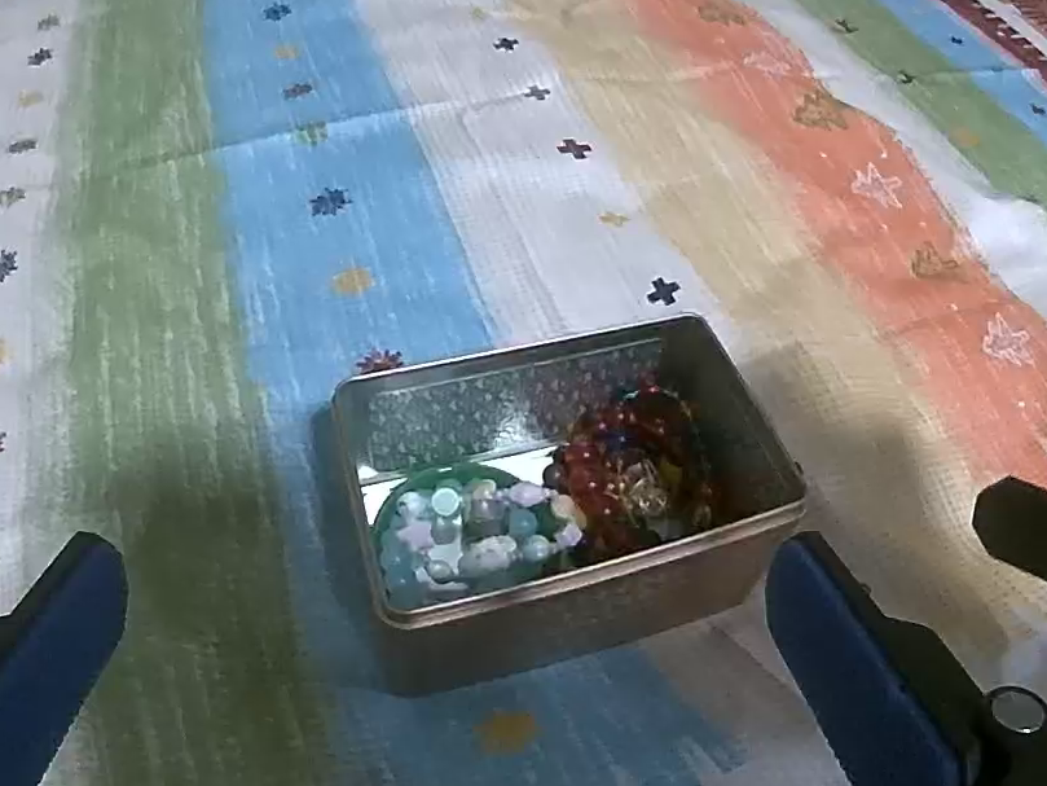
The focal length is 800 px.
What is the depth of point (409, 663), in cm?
22.7
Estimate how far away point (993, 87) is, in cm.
54.7
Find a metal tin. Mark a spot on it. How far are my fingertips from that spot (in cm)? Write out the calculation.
Where the fingertips would meet: at (443, 529), depth ≈ 13.1 cm
Metal tin: at (513, 399), depth ≈ 29.5 cm
Ahead = object depth - fingertip depth = 29.5 - 13.1 = 16.4 cm
Right of the fingertips ≈ 2.6 cm
Down from the fingertips ≈ -0.6 cm
Total distance = √(ahead² + right² + down²) = √(16.4² + 2.6² + (-0.6)²) = 16.6 cm
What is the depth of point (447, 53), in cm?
51.4
